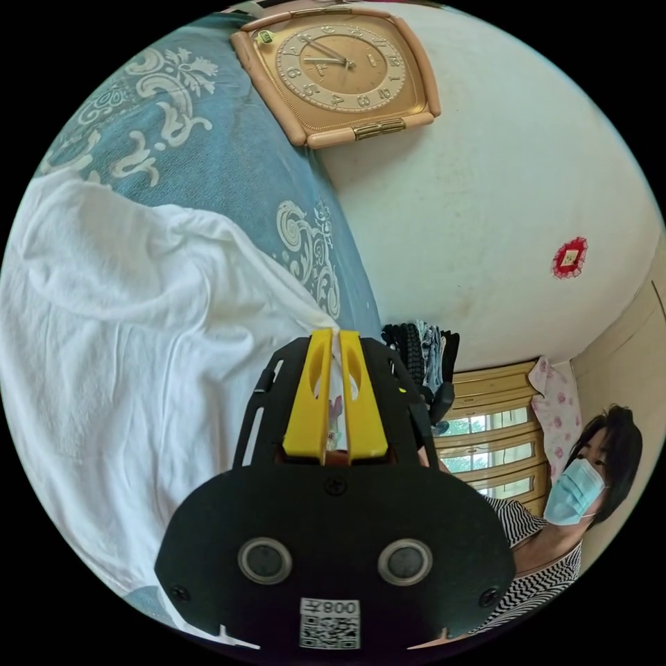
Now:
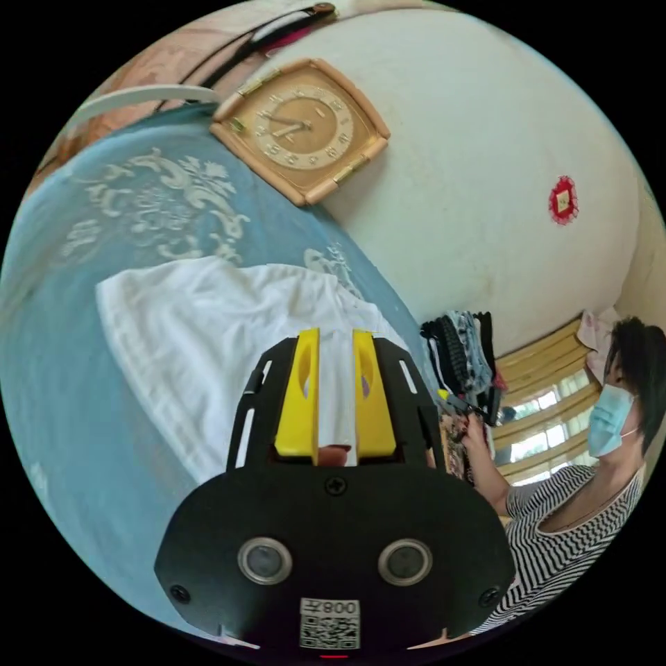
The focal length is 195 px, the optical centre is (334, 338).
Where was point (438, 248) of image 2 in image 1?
[432, 254]
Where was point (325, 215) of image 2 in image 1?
[322, 171]
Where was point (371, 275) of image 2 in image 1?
[352, 260]
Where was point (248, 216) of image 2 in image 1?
[213, 123]
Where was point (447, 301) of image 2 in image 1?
[418, 309]
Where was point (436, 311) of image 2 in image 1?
[403, 317]
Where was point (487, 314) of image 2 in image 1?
[455, 335]
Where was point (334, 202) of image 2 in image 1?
[338, 160]
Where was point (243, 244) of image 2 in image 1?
[178, 156]
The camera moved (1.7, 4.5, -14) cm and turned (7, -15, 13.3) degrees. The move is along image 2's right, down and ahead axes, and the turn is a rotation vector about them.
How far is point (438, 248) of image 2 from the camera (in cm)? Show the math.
Same point in image 1: (432, 254)
Lens distortion: too large to triangulate
Depth ≈ 75.0 cm
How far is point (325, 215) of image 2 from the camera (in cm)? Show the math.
Same point in image 1: (322, 171)
Lens distortion: too large to triangulate
Depth ≈ 60.4 cm
